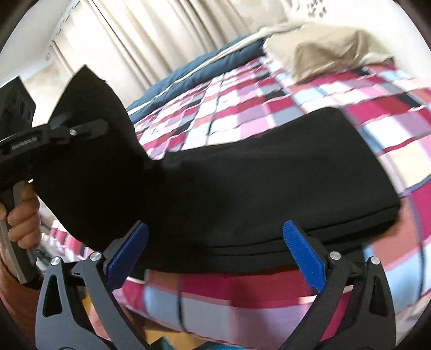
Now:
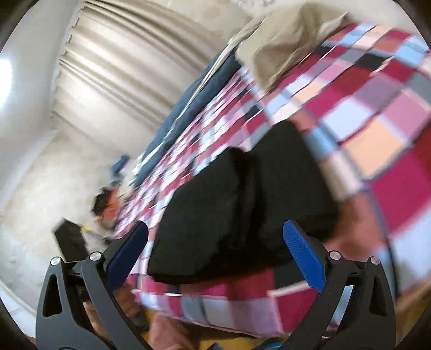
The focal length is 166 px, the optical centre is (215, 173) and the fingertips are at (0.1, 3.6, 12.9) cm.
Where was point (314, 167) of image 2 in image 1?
[373, 158]
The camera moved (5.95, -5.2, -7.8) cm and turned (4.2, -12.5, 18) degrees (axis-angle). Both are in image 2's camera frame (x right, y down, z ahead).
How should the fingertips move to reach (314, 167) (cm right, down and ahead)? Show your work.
Same point in image 1: (373, 158)
Lens distortion: too large to triangulate
Depth ≈ 15.6 cm
Right of the camera ≈ 10.6 cm
Down from the camera ≈ -0.7 cm
Offset = (right, down, depth) − fingertips = (10.6, -0.7, 15.6) − (0.1, 3.6, 12.9) = (10.5, -4.3, 2.7) cm
Between the fingers? no
